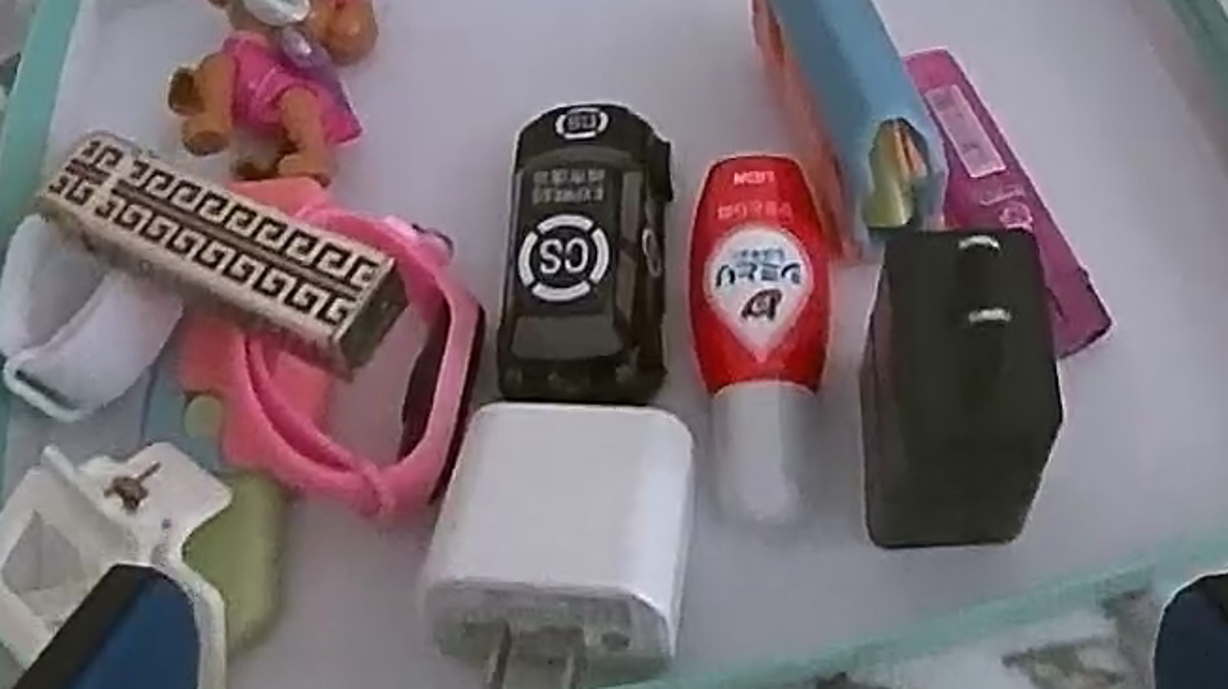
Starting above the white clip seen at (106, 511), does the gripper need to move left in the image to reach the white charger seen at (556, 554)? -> no
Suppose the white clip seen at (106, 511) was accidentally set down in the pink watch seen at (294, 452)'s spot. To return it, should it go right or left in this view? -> left
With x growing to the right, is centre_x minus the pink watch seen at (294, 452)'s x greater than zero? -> yes
